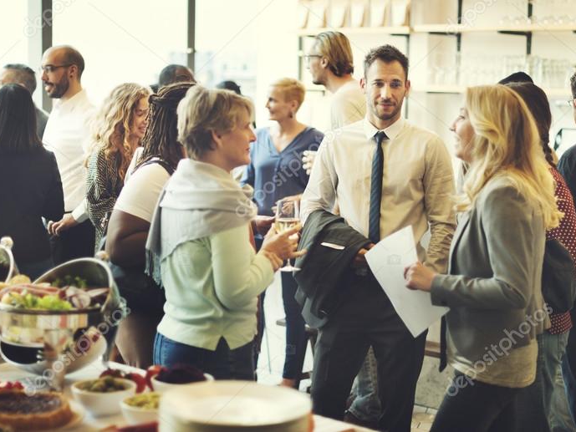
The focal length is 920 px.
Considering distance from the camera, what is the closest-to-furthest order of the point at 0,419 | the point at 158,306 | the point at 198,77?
the point at 0,419 → the point at 158,306 → the point at 198,77

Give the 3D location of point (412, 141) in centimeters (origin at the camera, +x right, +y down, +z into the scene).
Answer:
(43, -26, 321)

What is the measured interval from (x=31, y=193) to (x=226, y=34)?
435 centimetres

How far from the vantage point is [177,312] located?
8.15ft

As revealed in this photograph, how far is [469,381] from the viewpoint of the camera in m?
2.50

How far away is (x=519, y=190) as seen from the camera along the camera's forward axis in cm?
244

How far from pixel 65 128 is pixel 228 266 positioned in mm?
2569

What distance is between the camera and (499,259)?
8.00 feet

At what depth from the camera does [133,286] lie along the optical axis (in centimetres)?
289

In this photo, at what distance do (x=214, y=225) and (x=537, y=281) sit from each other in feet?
2.98

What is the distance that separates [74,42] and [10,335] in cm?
554

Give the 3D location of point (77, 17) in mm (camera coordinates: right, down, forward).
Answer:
(-1662, -1571, 7217)

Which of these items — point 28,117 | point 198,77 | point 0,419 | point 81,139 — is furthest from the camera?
point 198,77

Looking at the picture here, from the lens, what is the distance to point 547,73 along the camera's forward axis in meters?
5.97

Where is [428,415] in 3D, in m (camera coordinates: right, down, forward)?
(0.66, 0.94, 4.40)

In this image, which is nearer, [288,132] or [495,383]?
[495,383]

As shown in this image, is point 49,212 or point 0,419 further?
point 49,212

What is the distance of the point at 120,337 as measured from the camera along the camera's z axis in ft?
9.70

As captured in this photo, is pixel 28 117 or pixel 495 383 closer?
pixel 495 383

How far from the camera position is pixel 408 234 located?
2.79 meters

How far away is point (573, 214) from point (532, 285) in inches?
23.7

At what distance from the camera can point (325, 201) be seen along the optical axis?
338 centimetres

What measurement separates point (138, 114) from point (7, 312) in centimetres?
193
